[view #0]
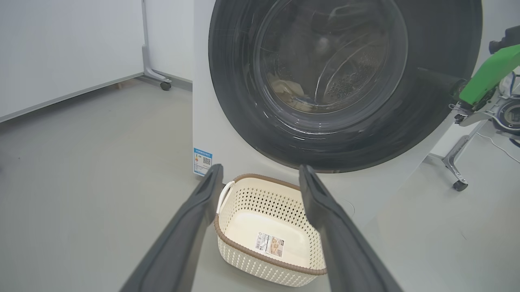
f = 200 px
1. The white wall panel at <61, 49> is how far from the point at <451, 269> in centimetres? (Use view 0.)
161.2 centimetres
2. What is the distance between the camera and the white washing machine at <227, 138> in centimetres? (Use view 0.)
56.2 centimetres
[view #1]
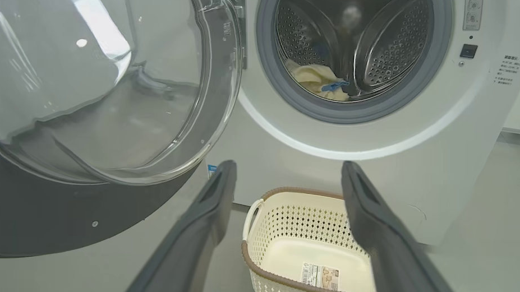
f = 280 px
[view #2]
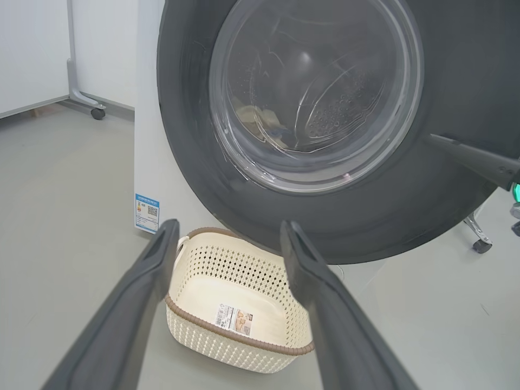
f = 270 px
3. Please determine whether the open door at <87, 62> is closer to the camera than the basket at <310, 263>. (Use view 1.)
yes
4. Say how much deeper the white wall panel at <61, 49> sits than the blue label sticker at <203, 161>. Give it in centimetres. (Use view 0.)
11.0 centimetres
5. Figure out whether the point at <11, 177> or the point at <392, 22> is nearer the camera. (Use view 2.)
the point at <392, 22>
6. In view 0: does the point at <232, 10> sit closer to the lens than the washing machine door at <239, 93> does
yes
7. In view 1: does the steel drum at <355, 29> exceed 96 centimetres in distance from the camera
no
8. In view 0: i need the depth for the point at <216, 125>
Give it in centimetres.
55.0 centimetres
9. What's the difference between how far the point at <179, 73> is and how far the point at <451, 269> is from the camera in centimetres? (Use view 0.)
60.8 centimetres
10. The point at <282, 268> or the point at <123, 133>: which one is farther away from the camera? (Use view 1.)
the point at <282, 268>
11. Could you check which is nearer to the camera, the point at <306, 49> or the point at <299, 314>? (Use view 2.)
the point at <306, 49>
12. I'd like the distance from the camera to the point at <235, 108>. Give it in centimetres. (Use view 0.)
47.6 centimetres
